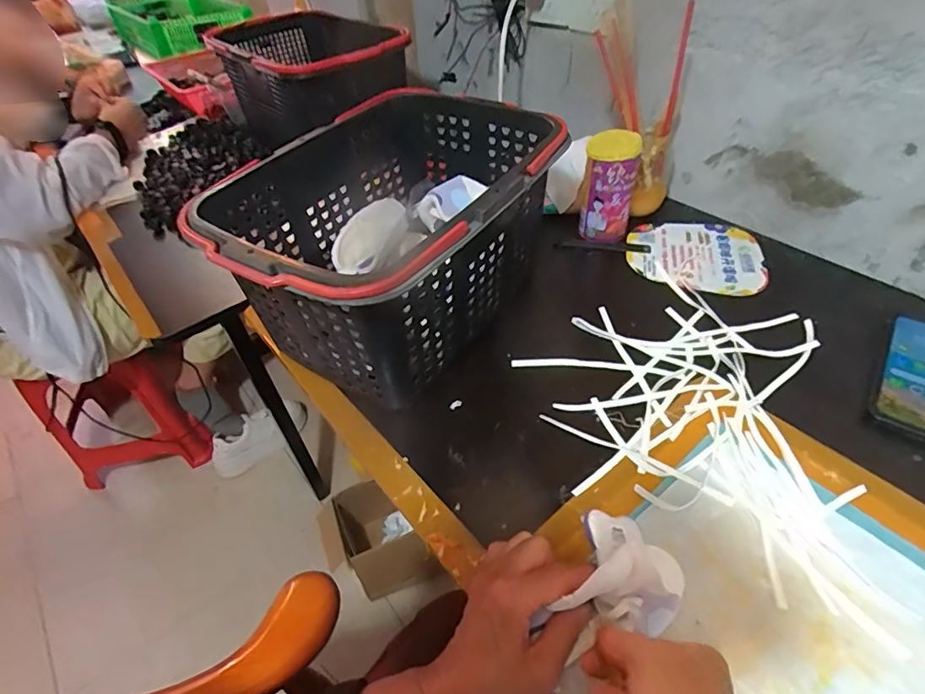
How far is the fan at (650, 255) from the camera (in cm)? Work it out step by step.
Opposite edges: (561, 244), (769, 279)
Physical size ≈ 27.8 cm
Size in the image = sqrt((769 - 561)^2 + (279 - 244)^2) = 211 px
Focal length ≈ 500 px
Depth = focal length * physical size / size in the image = 500 * 27.8 / 211 = 65.9 cm
